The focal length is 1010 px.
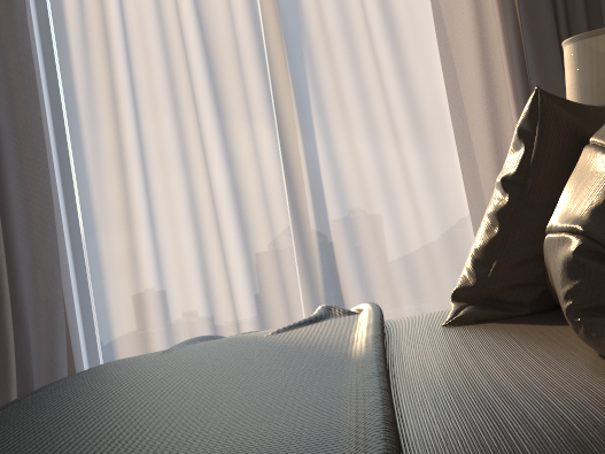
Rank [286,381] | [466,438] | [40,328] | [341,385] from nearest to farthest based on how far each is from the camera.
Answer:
1. [466,438]
2. [341,385]
3. [286,381]
4. [40,328]

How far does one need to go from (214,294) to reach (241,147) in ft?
1.77

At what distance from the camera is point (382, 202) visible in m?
3.90

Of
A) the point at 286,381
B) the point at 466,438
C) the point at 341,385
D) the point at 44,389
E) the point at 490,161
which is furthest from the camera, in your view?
the point at 490,161

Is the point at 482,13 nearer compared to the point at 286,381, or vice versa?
the point at 286,381

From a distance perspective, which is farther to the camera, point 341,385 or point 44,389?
point 44,389

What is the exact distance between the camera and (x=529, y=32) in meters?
3.91

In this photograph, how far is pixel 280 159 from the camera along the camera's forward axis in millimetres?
3880

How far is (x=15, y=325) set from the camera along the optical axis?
3719 millimetres

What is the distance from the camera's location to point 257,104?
3.89 meters

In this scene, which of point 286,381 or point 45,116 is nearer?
point 286,381

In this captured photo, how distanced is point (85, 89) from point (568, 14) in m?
1.85

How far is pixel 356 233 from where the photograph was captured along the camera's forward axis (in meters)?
3.87

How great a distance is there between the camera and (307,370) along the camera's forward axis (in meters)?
1.37

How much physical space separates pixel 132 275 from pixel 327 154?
2.71 ft

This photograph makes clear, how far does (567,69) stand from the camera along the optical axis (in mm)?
2815

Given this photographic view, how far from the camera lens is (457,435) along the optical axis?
94cm

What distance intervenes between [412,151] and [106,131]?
112 centimetres

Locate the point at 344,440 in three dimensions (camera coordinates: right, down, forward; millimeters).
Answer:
(38, 191, 918)

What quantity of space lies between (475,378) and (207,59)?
9.23 ft

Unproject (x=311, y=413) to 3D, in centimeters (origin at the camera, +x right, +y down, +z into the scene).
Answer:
(1, 19, 107)

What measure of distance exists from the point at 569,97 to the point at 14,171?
1.93 meters

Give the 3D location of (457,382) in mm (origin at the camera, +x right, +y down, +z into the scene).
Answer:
(184, 186, 1204)
